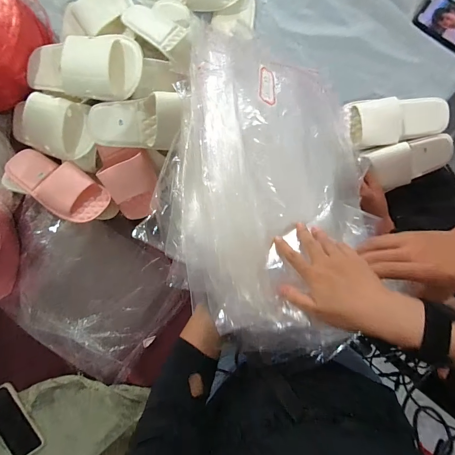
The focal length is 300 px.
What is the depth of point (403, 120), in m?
0.608
